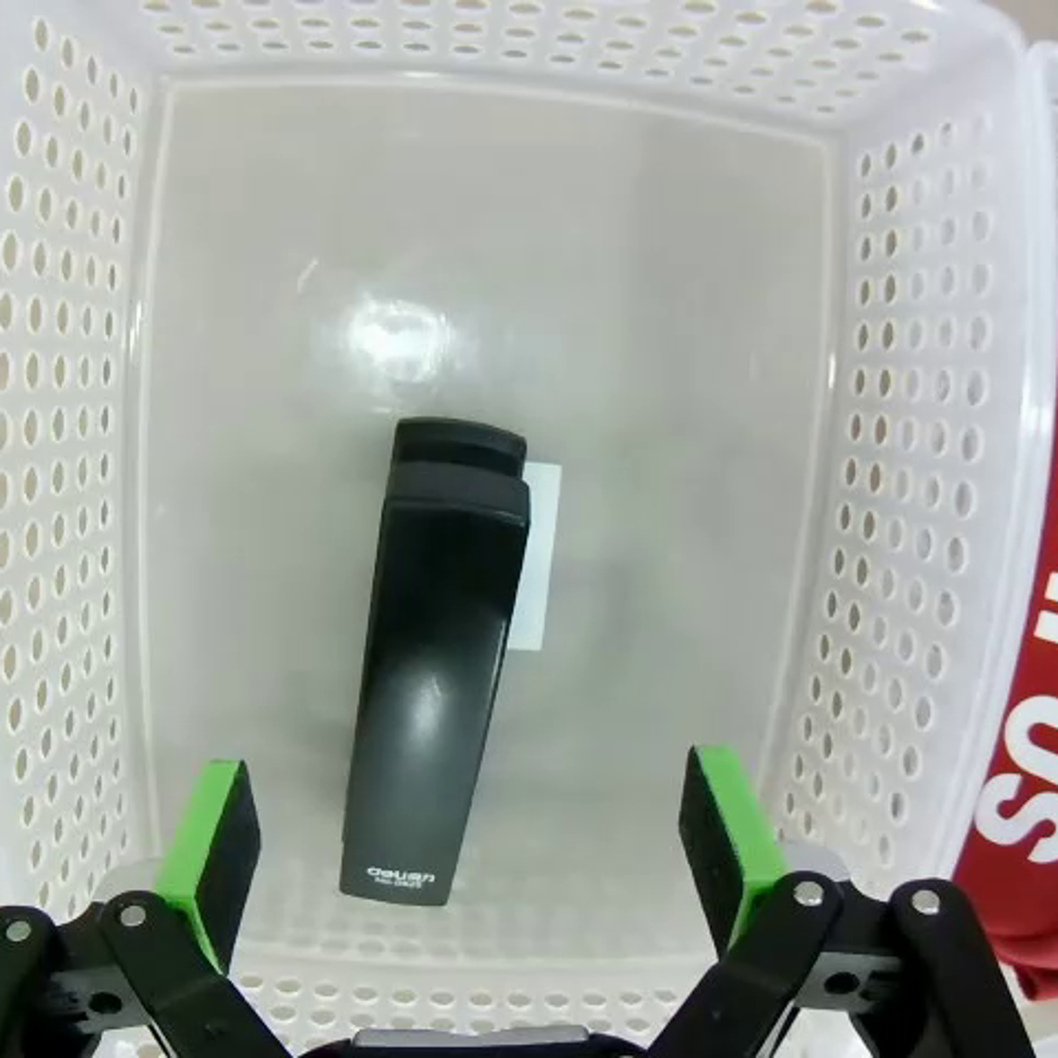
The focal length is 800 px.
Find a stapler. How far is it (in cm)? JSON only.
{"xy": [430, 664], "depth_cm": 16.5}
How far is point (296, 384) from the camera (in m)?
0.199
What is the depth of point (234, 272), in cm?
19.3
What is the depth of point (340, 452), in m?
0.202
